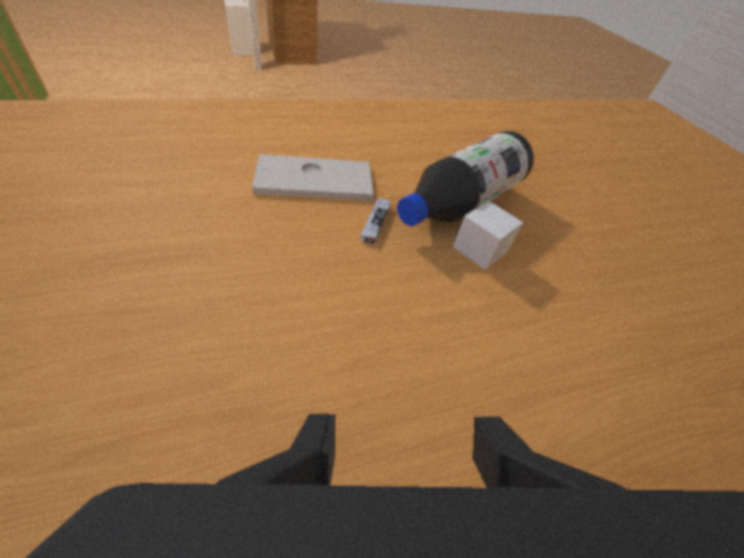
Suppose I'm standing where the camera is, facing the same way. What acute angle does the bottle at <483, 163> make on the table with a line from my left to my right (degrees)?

Approx. 43 degrees.

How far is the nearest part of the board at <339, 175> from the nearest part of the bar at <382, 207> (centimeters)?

Approx. 0.8 cm.

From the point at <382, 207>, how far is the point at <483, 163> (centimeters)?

Approx. 11.5 cm.

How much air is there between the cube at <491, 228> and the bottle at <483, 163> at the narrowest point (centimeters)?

Approx. 0.9 cm.

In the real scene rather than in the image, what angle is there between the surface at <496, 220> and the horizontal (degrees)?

Approx. 0 degrees.

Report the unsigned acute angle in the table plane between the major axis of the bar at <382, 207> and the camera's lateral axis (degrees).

Approx. 74 degrees.

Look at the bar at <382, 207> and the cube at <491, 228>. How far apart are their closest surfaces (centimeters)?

Approx. 7.9 cm.

